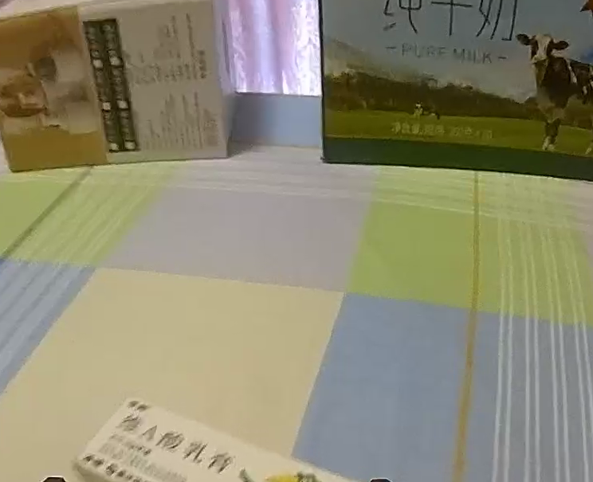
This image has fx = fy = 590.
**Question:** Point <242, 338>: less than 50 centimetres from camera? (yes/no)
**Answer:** yes

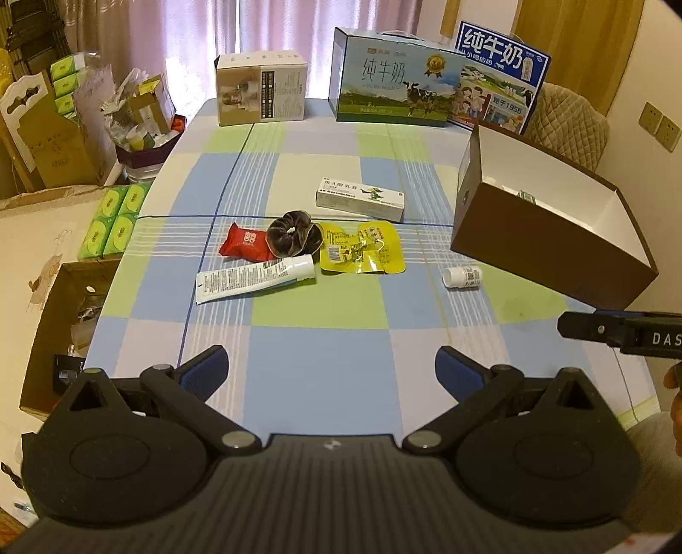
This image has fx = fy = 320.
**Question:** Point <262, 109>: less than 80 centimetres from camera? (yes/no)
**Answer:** yes

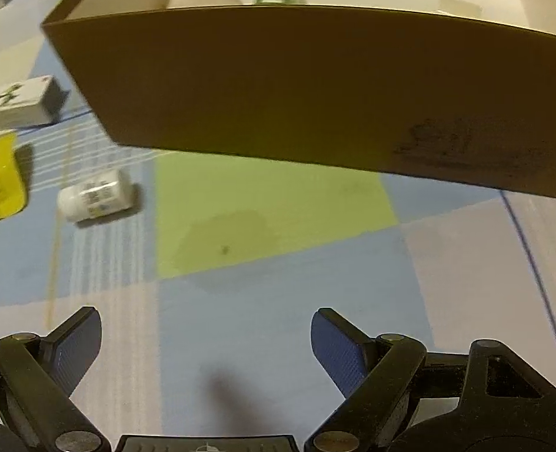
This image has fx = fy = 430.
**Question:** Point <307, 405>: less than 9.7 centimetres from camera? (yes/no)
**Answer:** no

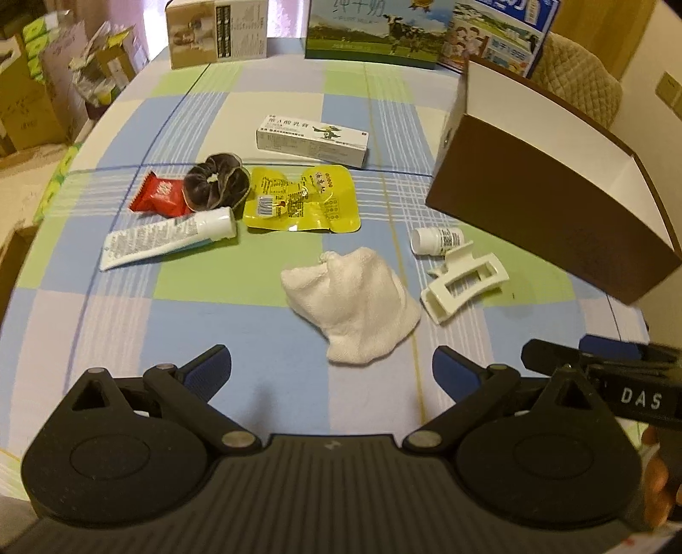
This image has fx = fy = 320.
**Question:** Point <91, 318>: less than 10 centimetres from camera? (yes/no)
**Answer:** no

